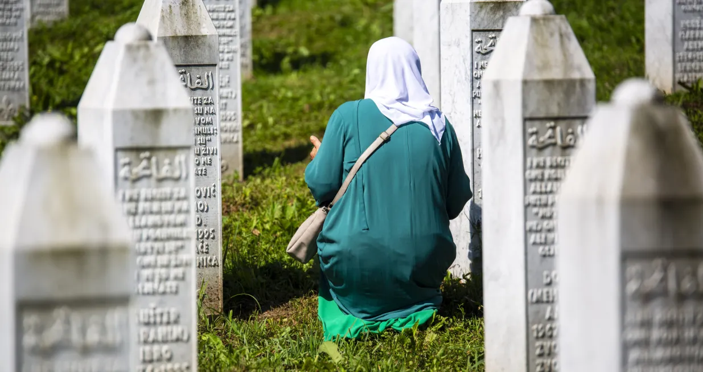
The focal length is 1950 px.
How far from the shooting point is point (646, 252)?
18.6 feet

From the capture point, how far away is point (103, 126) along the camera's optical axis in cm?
697

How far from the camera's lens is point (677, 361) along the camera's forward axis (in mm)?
5875

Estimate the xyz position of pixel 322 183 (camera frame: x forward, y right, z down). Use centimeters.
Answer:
(971, -14, -1)

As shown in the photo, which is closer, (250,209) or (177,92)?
(177,92)

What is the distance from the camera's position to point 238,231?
530 inches

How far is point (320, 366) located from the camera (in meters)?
8.70

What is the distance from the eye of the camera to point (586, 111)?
24.7 ft

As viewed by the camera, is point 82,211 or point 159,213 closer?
point 82,211

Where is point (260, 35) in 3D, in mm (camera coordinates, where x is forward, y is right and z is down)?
(27812, -1302, -2149)

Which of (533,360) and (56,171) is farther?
(533,360)

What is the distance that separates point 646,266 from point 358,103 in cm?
413

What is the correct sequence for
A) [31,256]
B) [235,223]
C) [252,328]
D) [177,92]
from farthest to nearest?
[235,223]
[252,328]
[177,92]
[31,256]

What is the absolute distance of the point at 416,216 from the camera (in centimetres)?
958

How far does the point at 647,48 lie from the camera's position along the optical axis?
18.4 meters

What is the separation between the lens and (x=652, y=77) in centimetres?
1845

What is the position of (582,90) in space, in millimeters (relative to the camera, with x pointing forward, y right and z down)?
(7469, 885, -365)

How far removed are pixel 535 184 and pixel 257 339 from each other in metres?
2.55

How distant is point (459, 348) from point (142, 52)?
289 cm

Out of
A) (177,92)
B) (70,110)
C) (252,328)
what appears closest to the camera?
(177,92)

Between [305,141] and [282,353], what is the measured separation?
9.77 m

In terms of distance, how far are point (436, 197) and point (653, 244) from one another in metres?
4.06

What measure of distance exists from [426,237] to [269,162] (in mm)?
7943
